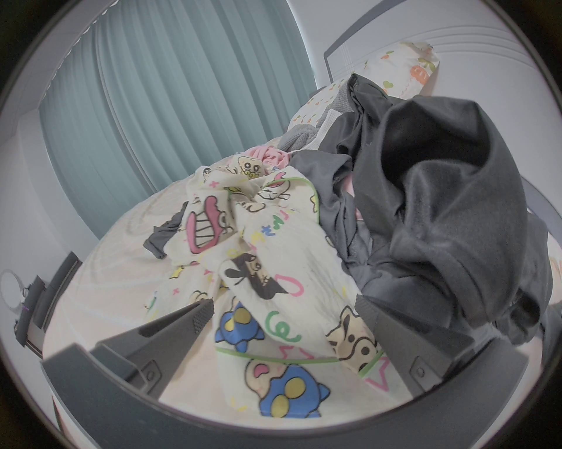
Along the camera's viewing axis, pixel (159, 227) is 0.267 metres out.
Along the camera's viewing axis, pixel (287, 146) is 0.257 metres out.
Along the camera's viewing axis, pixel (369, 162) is 0.069 metres out.
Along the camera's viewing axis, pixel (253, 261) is 0.110 metres out.
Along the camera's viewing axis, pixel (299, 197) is 0.138 metres out.
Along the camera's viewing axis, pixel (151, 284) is 0.182 metres out.
